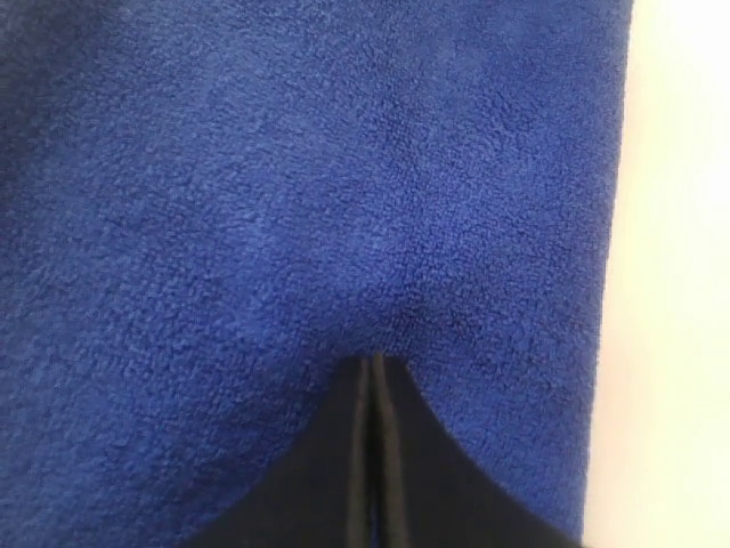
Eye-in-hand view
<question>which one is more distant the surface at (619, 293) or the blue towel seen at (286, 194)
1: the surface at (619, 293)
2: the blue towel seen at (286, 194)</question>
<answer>1</answer>
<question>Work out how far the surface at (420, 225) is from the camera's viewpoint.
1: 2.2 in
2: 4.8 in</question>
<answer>2</answer>
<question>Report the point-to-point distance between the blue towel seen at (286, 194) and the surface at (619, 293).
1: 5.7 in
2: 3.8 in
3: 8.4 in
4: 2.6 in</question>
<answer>2</answer>
